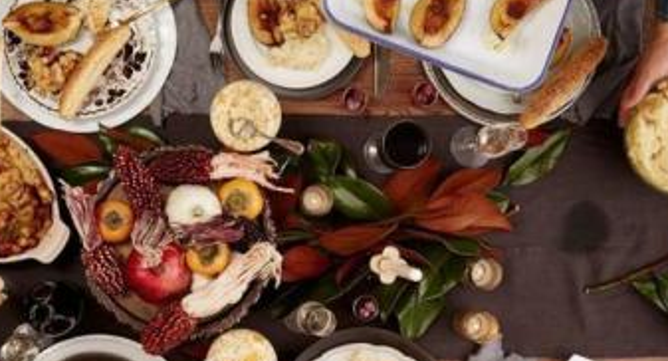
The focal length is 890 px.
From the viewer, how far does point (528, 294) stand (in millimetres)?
1667

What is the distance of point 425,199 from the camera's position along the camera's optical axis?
1597 mm

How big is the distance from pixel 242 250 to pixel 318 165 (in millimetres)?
265

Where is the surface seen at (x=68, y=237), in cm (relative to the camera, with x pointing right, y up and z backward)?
(-45, -10, -146)

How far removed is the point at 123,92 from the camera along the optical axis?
4.99ft

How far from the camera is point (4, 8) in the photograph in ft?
4.92

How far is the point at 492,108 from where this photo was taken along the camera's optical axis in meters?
1.64

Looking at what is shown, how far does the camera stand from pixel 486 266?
160 cm

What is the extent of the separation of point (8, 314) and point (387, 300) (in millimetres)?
663

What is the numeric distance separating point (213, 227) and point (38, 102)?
0.43 metres

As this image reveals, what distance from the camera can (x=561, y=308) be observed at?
1676mm

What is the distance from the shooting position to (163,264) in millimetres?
1306

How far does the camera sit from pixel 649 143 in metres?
1.63

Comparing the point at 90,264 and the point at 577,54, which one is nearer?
the point at 90,264

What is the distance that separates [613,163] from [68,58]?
100 cm

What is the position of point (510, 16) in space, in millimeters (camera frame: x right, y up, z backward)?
(282, 266, -1502)

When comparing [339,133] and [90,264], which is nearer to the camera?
[90,264]

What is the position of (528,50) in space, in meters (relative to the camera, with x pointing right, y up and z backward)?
(0.31, 0.21, -1.52)

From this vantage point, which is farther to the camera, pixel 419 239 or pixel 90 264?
pixel 419 239

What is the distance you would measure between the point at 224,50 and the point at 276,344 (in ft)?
1.74

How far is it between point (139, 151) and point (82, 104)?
0.15 meters
